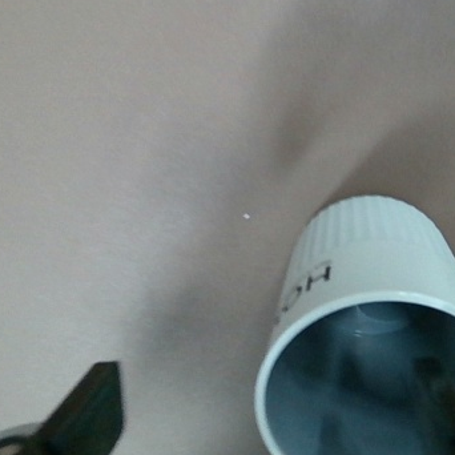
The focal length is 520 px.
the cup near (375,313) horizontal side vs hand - Right.
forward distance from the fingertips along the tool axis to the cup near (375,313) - 6.8 centimetres.
